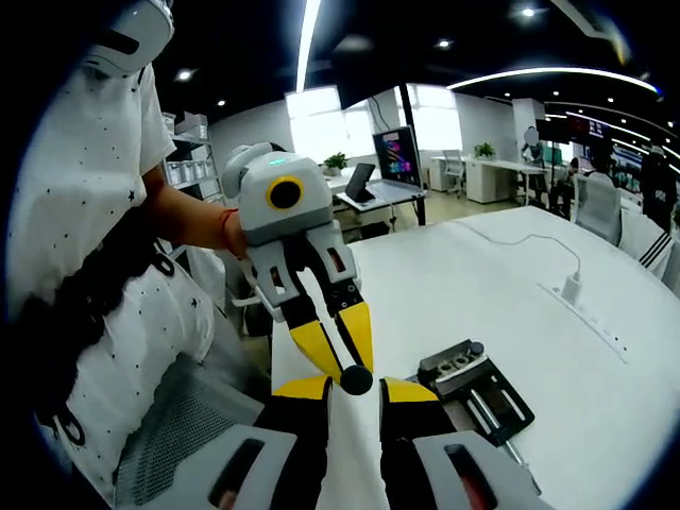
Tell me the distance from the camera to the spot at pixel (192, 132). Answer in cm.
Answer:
184.8 cm
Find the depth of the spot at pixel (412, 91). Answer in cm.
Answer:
337.2 cm
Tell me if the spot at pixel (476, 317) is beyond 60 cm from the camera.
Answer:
Nope
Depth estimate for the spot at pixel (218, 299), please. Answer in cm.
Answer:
78.4 cm
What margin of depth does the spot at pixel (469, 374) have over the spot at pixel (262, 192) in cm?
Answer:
7.7 cm
